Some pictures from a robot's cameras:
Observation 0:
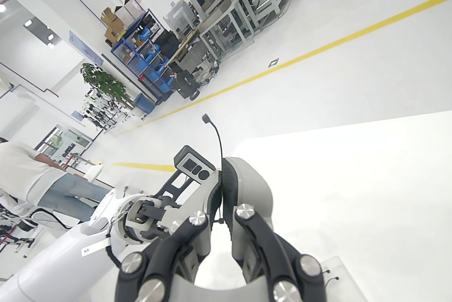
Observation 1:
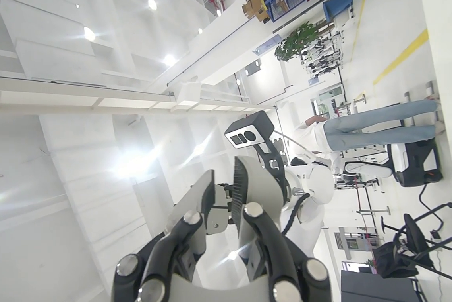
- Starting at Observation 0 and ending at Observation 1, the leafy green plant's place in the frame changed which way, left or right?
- Right.
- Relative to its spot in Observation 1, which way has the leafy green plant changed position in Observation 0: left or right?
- Left.
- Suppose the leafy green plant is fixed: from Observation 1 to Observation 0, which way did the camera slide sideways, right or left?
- Right.
